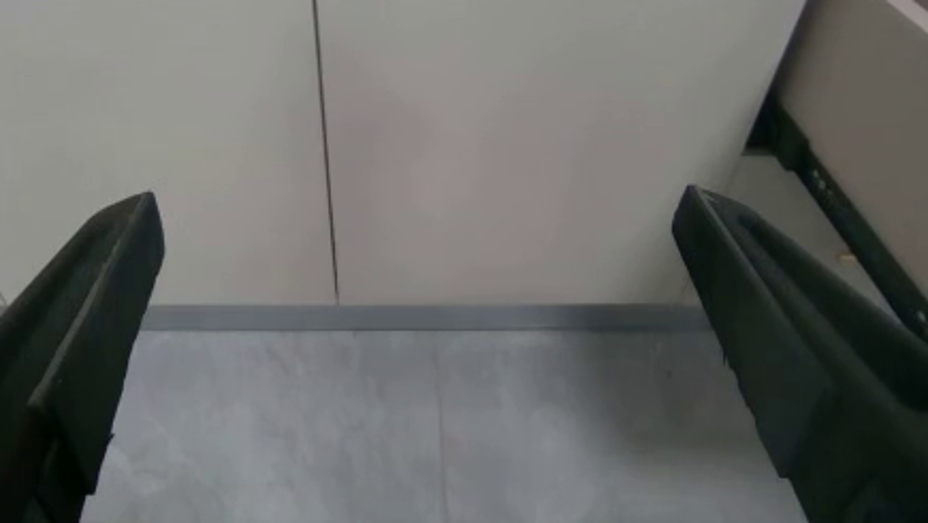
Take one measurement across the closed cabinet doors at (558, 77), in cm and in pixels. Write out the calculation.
Real size ≈ 40.2 cm
Edges: (323, 77), (771, 77)
Size in the image = 771 - 323 = 448 px
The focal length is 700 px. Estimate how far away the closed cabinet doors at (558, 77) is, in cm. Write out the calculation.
Distance from the camera = focal length · real size / size in the image = 700 · 40.2 / 448 = 62.8 cm
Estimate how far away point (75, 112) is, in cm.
64.5
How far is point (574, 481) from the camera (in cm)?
80.3
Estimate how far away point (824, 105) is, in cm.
57.8
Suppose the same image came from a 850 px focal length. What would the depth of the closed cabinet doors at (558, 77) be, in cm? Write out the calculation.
Distance from the camera = focal length · real size / size in the image = 850 · 40.2 / 448 = 76.3 cm
